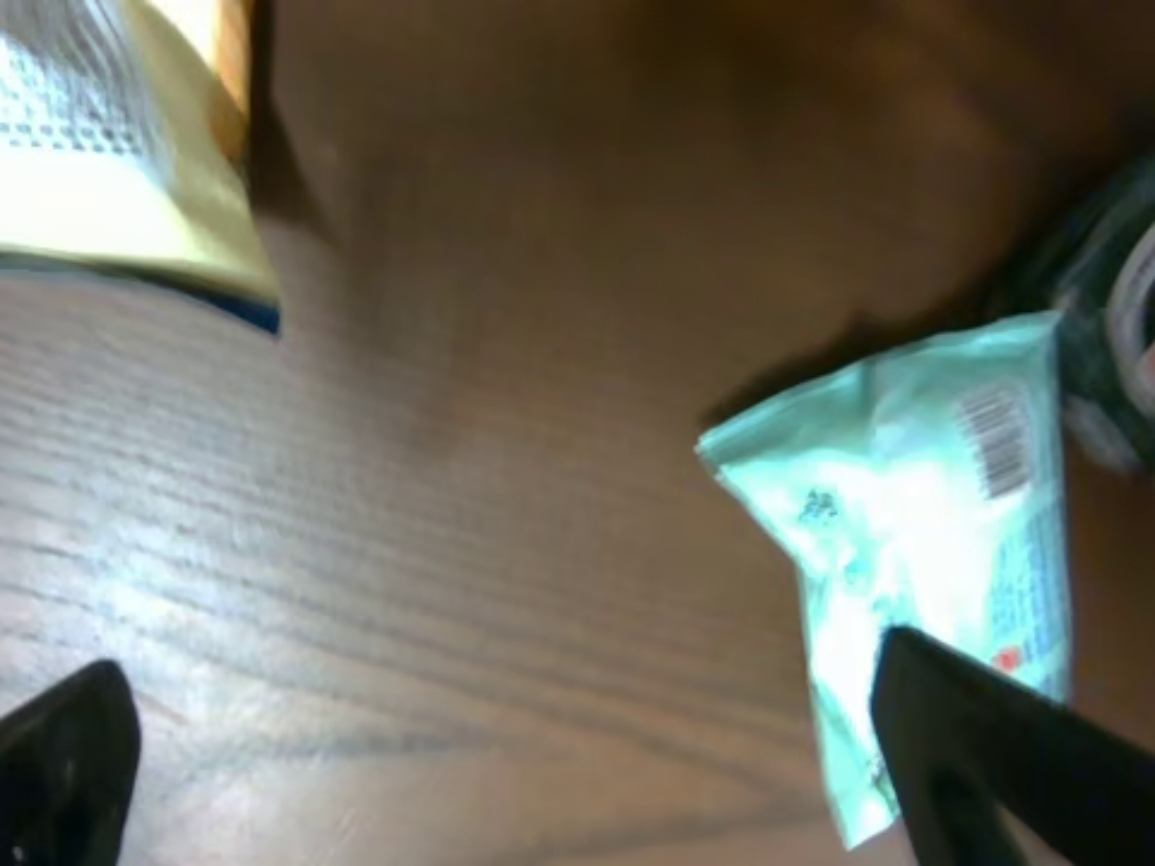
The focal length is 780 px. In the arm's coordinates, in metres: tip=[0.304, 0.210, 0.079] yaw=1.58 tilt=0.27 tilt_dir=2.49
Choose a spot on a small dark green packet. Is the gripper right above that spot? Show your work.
Small dark green packet: at (1146, 265)
Where the gripper would land: (419, 496)
Gap right in the image ≈ 0.161 m
Gap up in the image ≈ 0.055 m
Image right, in the arm's axes = (cos(yaw), sin(yaw)) = (cos(1.58), sin(1.58)) = (-0.009, 1.000)
Image up, in the arm's axes = (-sin(yaw), cos(yaw)) = (-1.000, -0.009)
Move = gap right * image right + gap up * image up = 0.161 * (-0.009, 1.000) + 0.055 * (-1.000, -0.009) = (-0.056, 0.161) m
New position = tip + move = (0.304, 0.210) + (-0.056, 0.161) = (0.248, 0.371) m
Length of the move = sqrt((-0.056)^2 + 0.161^2) = 0.170 m
Lined up (within 0.02 m)? 0.170 >= 0.02, so no
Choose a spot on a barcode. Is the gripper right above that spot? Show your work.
Barcode: at (990, 410)
Where the gripper would land: (419, 496)
Gap right in the image ≈ 0.125 m
Gap up in the image ≈ 0.023 m
Image right, in the arm's axes = (cos(yaw), sin(yaw)) = (cos(1.58), sin(1.58)) = (-0.009, 1.000)
Image up, in the arm's axes = (-sin(yaw), cos(yaw)) = (-1.000, -0.009)
Move = gap right * image right + gap up * image up = 0.125 * (-0.009, 1.000) + 0.023 * (-1.000, -0.009) = (-0.024, 0.125) m
New position = tip + move = (0.304, 0.210) + (-0.024, 0.125) = (0.280, 0.335) m
Length of the move = sqrt((-0.024)^2 + 0.125^2) = 0.127 m
Lined up (within 0.02 m)? 0.127 >= 0.02, so no
